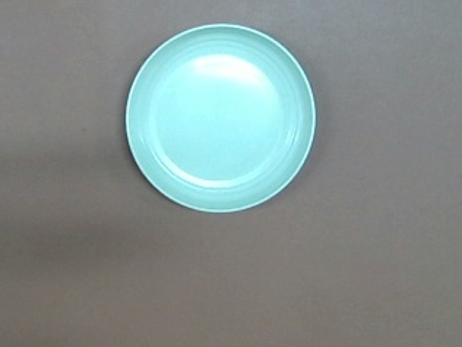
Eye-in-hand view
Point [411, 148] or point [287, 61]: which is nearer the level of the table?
point [411, 148]
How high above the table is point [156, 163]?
around 1.5 centimeters
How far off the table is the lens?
around 61.7 centimeters
